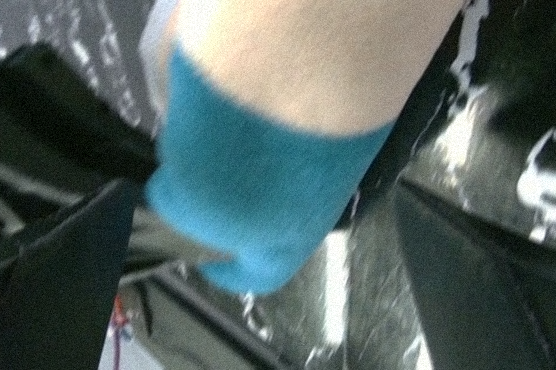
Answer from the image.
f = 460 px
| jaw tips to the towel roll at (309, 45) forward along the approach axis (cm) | 1 |
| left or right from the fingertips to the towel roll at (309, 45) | right |
